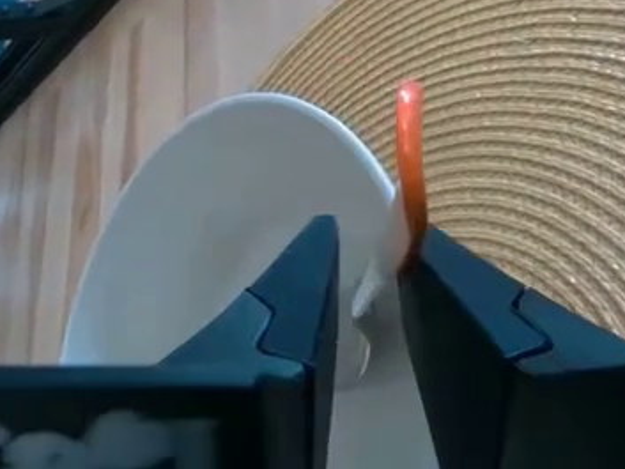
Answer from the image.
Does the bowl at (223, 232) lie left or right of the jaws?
Going by the photo, left.

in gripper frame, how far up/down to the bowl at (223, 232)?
You'd move 0.059 metres down.

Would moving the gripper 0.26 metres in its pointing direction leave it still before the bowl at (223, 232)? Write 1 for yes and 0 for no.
0

